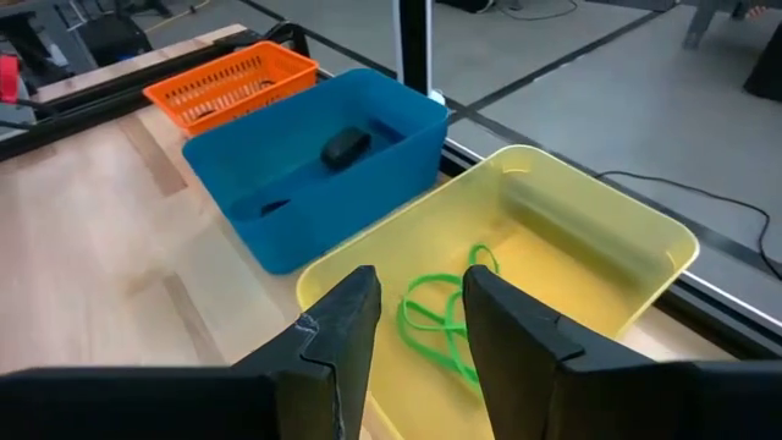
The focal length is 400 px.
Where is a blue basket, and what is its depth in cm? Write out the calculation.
Location: (253, 158)
Opposite edges: (225, 216), (421, 95)
Size in pixels = √((421 − 225)² + (216 − 95)²) = 230 px
True size ≈ 19.8 cm
Depth = focal length × true size / size in pixels = 400 × 19.8 / 230 = 34.4 cm
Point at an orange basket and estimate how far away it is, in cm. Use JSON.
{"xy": [232, 86], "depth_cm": 46.3}
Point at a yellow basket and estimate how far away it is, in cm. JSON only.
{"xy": [593, 252], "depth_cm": 26.4}
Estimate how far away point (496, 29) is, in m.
2.689
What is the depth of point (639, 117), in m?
1.817
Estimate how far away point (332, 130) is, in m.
0.389
